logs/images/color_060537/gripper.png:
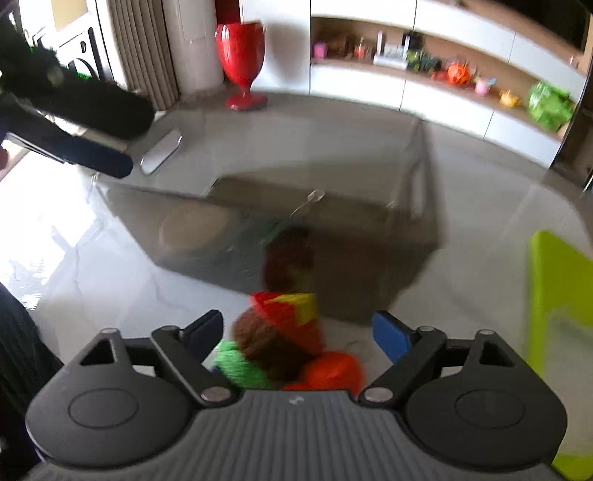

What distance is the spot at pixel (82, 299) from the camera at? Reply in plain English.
0.21 m or so.

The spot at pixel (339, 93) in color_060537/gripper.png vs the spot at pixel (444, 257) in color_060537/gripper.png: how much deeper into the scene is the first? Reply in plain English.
My estimate is 1.25 m.

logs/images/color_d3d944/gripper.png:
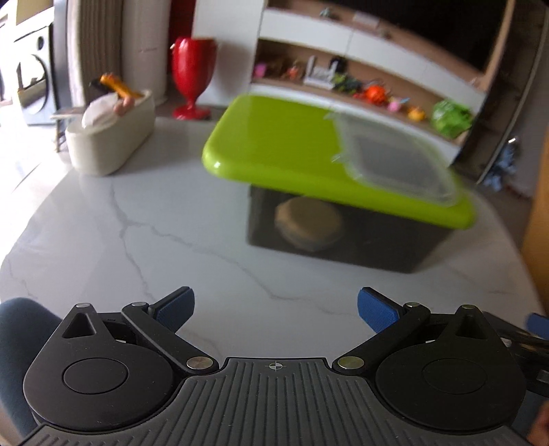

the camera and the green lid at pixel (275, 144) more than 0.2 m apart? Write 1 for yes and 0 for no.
1

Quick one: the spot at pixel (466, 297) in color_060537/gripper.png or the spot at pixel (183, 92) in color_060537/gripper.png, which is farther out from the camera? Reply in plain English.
the spot at pixel (183, 92) in color_060537/gripper.png

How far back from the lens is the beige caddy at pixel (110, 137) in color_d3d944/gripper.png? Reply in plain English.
About 0.38 m from the camera.

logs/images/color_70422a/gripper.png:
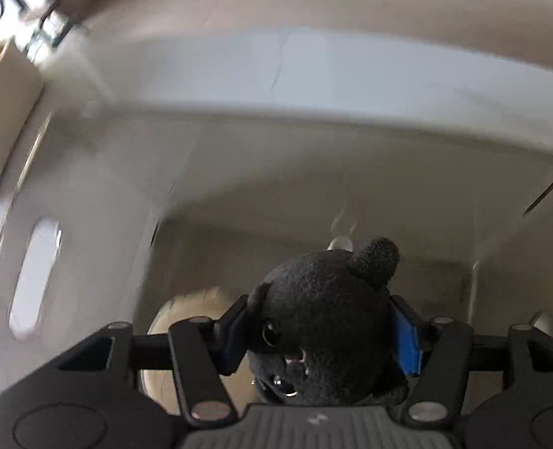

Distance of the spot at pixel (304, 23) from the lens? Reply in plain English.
Depth: 0.90 m.

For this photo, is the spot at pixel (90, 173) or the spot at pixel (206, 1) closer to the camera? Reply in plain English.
Looks like the spot at pixel (90, 173).

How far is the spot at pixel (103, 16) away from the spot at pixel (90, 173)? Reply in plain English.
About 1.34 m.

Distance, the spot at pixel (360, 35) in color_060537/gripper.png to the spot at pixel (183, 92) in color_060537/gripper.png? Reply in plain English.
I'd say 1.25 m.

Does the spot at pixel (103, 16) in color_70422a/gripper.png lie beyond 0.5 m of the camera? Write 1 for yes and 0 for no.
1

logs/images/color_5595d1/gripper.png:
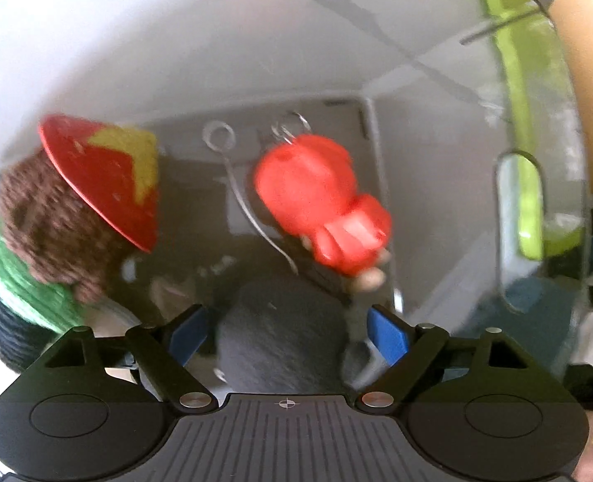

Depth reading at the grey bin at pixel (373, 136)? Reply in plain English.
Estimated at 0.27 m.

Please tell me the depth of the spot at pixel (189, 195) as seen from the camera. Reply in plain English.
About 0.23 m from the camera.

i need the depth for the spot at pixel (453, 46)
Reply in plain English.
It's roughly 0.30 m from the lens.

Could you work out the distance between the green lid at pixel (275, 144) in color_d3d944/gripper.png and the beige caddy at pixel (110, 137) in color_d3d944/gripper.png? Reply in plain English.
roughly 0.32 m

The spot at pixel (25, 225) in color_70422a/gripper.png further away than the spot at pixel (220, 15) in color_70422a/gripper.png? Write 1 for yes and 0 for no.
0

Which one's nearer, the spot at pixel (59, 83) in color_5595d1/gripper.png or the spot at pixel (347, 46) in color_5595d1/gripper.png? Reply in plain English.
The spot at pixel (59, 83) in color_5595d1/gripper.png, by the look of it.

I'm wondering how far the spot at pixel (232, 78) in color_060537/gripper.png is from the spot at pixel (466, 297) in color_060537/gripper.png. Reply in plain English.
Around 1.59 m, point to point.

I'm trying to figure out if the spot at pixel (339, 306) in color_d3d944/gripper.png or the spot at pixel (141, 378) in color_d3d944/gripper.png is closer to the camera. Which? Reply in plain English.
The spot at pixel (141, 378) in color_d3d944/gripper.png, by the look of it.

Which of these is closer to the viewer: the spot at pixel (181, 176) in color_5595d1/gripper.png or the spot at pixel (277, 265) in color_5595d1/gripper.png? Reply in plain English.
The spot at pixel (181, 176) in color_5595d1/gripper.png, it seems.

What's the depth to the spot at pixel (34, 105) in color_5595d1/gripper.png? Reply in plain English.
Its depth is about 0.17 m.

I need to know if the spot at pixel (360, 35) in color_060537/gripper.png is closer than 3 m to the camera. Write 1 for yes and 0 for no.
1

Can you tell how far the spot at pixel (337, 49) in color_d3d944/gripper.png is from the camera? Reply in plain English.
1.32 m, roughly.

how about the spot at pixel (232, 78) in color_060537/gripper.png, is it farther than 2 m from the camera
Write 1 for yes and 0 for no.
0

